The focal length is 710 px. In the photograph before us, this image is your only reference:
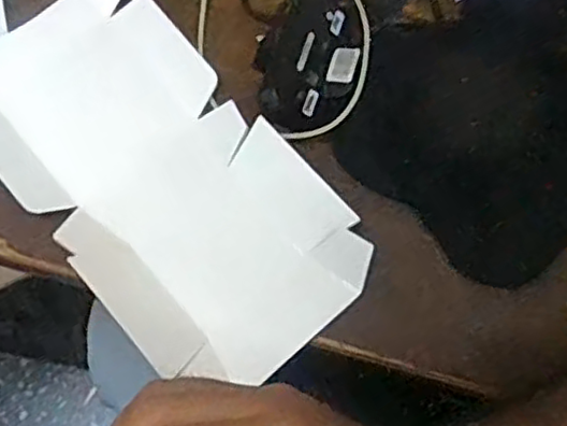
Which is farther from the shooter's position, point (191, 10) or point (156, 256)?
point (191, 10)

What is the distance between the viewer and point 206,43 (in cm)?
56.0

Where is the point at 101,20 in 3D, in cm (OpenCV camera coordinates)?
(-14.1, -14.8, 54.6)

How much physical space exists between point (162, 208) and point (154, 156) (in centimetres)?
4.1

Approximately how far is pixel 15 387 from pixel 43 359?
2.46 inches

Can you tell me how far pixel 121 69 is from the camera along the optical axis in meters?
0.543

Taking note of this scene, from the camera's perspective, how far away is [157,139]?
53.3 cm

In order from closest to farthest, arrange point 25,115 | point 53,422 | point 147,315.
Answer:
point 147,315
point 25,115
point 53,422

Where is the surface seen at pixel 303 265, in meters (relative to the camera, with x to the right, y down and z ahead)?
(0.014, 0.037, 0.504)

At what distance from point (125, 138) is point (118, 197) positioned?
0.047 metres

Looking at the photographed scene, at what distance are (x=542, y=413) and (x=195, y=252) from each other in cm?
25.6

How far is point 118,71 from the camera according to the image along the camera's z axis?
1.778ft

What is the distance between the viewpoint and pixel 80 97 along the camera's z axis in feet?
1.762

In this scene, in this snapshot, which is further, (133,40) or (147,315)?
(133,40)

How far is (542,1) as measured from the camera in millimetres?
561

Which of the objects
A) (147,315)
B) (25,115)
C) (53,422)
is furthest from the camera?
(53,422)

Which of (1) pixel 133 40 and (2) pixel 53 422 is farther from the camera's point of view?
(2) pixel 53 422

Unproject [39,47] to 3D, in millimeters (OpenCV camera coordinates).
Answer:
(-185, -125, 537)

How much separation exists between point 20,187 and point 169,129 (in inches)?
4.44

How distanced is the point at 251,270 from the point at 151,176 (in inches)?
4.02

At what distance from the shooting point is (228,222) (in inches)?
20.27

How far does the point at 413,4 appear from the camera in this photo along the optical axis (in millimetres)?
587

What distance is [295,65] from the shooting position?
1.708 feet
